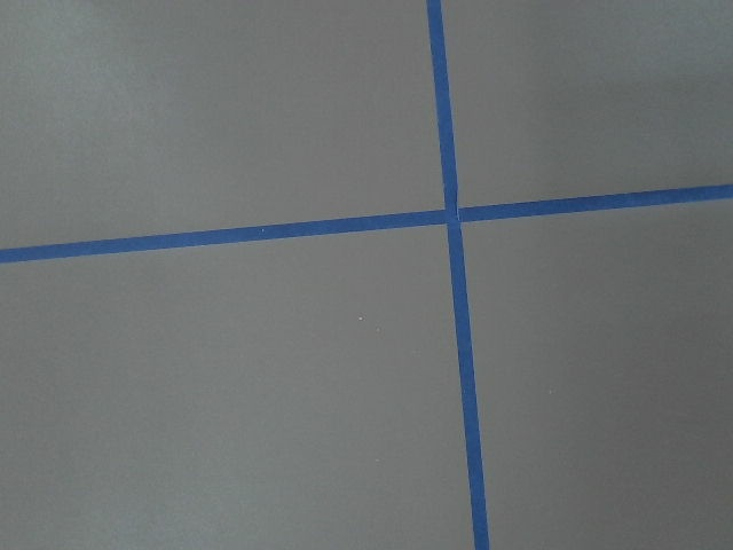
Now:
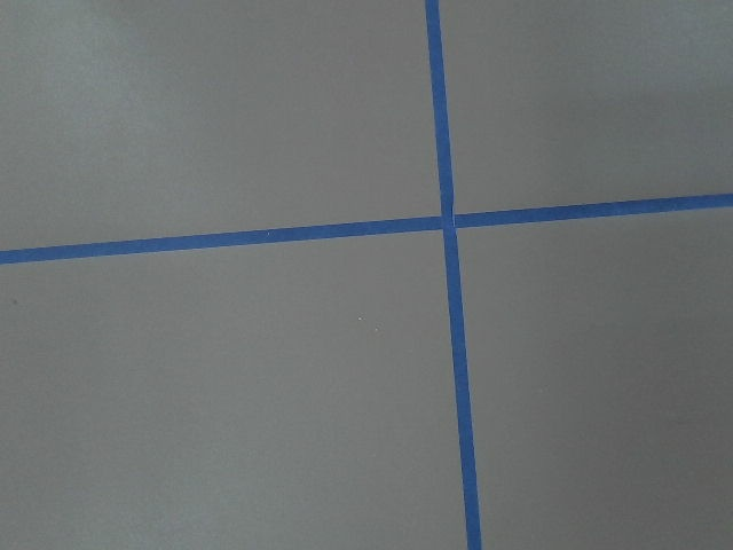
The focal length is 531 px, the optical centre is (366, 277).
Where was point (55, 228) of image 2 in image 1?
[39, 227]
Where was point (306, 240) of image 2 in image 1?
[303, 236]
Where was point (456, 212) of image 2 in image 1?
[460, 206]
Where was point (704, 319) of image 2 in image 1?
[721, 315]
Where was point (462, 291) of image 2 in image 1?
[467, 289]
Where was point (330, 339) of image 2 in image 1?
[329, 340]
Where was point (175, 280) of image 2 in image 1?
[166, 280]
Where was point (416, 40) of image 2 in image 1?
[416, 23]
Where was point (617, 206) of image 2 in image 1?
[630, 198]
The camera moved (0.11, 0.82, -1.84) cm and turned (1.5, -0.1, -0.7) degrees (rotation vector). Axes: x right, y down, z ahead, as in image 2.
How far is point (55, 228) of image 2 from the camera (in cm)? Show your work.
Match in image 1: (39, 227)
Lens distortion: small
With the camera's turn undone = (39, 227) rotated by (-1.5, 0.1, 0.7) degrees = (42, 237)
Shift in x = 42 − 55 = -13 px
Pixels from centre = 42 − 366 = -324 px
Depth = (focal length × move right − pixels from centre × move ahead) / shift = (531 × 0.11 − (-324) × (-1.84)) / (-13) = (58.41 − 596.16) / (-13) = -537.75 / (-13) = 41.4 cm
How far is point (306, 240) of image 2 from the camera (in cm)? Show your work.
Match in image 1: (303, 236)
Lens distortion: small
With the camera's turn undone = (303, 236) rotated by (-1.5, 0.1, 0.7) degrees = (304, 249)
Shift in y = 249 − 240 = 9 px, too small to triangulate
Estimated depth ≈ 39.5 cm
